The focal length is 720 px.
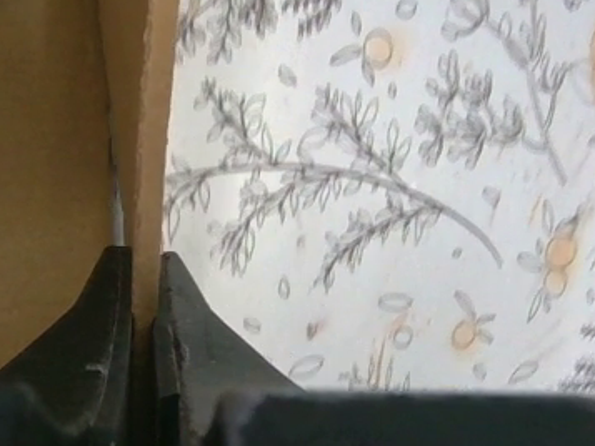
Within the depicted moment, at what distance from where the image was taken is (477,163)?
0.22 metres

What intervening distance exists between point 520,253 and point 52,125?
0.487 ft

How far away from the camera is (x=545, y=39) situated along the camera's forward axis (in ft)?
0.73

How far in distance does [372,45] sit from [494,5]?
42 mm

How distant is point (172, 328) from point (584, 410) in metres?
0.07

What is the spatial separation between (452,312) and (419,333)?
0.01m

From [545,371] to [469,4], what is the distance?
0.12 metres

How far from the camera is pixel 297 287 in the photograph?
195 millimetres

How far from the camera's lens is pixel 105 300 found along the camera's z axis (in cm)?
10.9

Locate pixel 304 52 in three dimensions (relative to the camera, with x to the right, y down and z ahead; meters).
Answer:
(0.001, -0.043, 0.182)

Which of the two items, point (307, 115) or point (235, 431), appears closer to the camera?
point (235, 431)

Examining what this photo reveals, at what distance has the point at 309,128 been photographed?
0.614 feet

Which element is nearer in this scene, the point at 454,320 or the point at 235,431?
the point at 235,431

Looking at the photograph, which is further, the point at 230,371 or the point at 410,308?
the point at 410,308

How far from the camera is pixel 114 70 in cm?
14.6

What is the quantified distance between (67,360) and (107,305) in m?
0.02

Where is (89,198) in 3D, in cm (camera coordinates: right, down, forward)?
(-4.7, -0.5, 15.6)

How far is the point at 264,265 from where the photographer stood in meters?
0.19

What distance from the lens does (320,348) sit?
0.664 ft

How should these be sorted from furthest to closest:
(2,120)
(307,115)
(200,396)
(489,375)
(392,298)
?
1. (489,375)
2. (392,298)
3. (307,115)
4. (2,120)
5. (200,396)

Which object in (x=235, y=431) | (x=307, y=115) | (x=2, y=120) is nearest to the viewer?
(x=235, y=431)

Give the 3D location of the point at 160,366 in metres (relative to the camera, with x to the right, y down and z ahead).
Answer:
(-0.017, 0.017, 0.086)

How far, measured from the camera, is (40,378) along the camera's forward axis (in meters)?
0.08
